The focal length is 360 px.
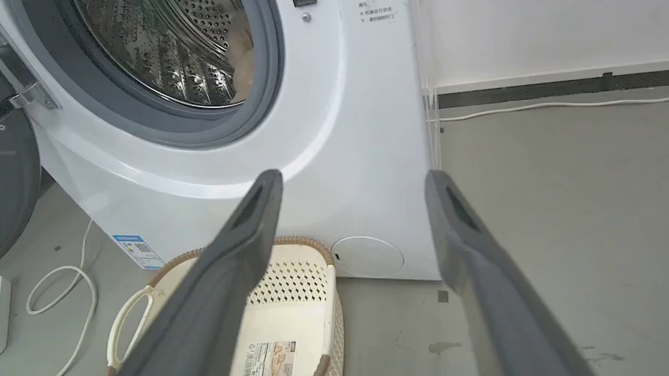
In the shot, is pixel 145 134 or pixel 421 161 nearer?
pixel 421 161

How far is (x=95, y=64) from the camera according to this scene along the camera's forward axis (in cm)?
49.8

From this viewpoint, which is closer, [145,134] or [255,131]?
[255,131]

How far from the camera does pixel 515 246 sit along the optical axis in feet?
2.04

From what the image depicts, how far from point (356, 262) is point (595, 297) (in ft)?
1.18

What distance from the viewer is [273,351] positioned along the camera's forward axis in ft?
1.95

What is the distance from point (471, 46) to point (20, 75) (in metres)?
0.84

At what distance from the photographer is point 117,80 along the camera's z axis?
1.716ft

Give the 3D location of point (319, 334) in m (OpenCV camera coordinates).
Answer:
(-0.024, 0.233, 0.595)

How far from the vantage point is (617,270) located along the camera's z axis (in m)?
0.55

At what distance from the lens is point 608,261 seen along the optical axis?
1.831 ft

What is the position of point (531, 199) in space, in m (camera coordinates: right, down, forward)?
(0.373, 0.021, 0.680)

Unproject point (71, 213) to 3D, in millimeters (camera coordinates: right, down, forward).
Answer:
(-772, 74, 1065)

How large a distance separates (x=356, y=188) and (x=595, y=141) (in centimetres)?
59.4

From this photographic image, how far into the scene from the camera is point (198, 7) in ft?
2.19

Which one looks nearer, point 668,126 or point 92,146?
point 92,146

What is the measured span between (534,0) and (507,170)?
0.37 metres

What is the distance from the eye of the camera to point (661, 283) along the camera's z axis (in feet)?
1.68

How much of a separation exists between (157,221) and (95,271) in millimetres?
374

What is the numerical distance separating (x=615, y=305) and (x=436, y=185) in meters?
0.58

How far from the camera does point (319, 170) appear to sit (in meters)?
0.45

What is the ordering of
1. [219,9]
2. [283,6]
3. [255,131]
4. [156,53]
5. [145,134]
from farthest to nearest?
[219,9], [156,53], [145,134], [255,131], [283,6]

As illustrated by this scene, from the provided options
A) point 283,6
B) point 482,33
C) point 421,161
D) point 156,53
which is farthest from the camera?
point 482,33
